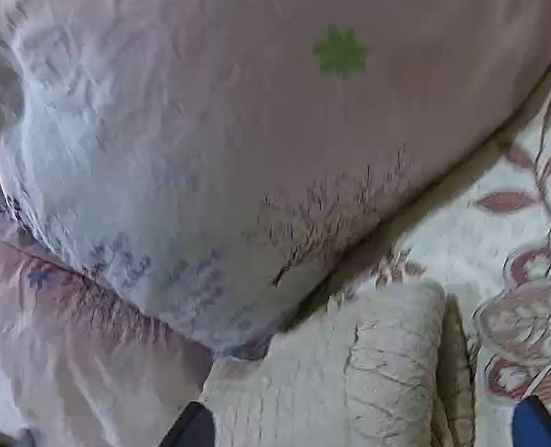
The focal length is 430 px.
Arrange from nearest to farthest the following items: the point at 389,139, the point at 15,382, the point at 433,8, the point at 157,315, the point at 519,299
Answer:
1. the point at 519,299
2. the point at 433,8
3. the point at 389,139
4. the point at 157,315
5. the point at 15,382

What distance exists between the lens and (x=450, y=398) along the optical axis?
0.528 feet

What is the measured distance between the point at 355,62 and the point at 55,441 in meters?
0.526

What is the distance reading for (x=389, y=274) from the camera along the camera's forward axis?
0.251 meters

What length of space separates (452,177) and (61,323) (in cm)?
37.1

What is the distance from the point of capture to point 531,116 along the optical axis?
0.673 feet

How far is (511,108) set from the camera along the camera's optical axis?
216 millimetres

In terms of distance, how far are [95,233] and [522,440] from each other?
29.1 centimetres

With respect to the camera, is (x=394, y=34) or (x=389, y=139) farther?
(x=389, y=139)

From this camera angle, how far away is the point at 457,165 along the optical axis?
0.244 m

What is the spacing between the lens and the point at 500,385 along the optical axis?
145mm

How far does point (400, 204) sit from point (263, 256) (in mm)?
97

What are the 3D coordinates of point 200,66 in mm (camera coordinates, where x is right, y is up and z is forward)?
(-41, 82, 214)

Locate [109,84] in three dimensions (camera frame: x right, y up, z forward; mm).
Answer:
(-96, 80, 226)

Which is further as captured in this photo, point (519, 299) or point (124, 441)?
point (124, 441)

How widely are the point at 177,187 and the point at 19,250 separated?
214mm

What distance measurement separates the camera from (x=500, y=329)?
0.526ft

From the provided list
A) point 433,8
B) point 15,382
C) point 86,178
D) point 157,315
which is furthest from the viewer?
point 15,382

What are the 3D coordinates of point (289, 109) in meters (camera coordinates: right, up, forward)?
(0.006, 0.061, 0.226)

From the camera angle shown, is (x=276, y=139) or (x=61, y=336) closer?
(x=276, y=139)

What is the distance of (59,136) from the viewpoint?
0.257 meters

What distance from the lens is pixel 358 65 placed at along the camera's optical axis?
0.211 meters

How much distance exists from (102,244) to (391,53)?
0.232 m
